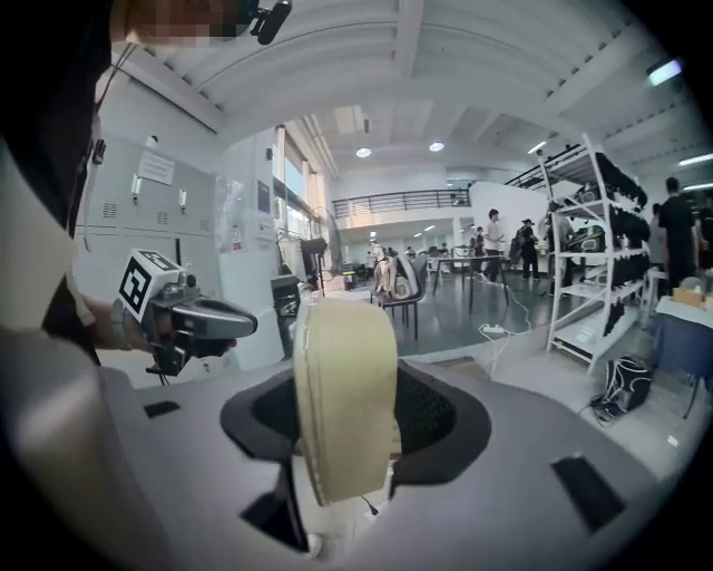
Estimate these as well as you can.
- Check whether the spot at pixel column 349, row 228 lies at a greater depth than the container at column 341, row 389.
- yes
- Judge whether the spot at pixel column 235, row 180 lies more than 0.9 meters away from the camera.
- yes
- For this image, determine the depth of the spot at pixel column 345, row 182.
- The depth is 5.65 meters.
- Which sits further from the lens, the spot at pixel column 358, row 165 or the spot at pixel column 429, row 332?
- The spot at pixel column 358, row 165, it's more distant.
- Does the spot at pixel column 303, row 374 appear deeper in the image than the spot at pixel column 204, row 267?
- no
